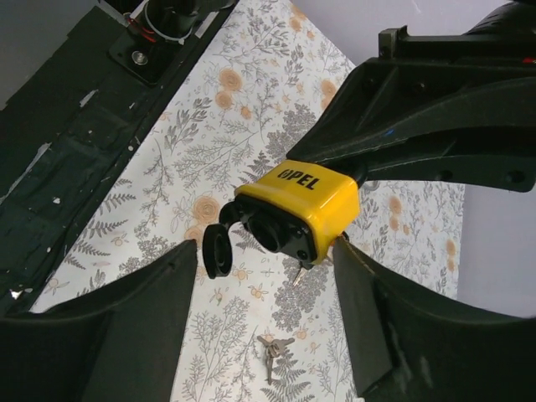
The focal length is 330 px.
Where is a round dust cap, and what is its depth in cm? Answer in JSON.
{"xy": [216, 249], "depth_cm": 14.0}
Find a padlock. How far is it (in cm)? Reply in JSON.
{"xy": [306, 201], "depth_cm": 13.1}
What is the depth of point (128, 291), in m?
0.09
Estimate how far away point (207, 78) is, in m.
0.49
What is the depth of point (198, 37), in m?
0.50
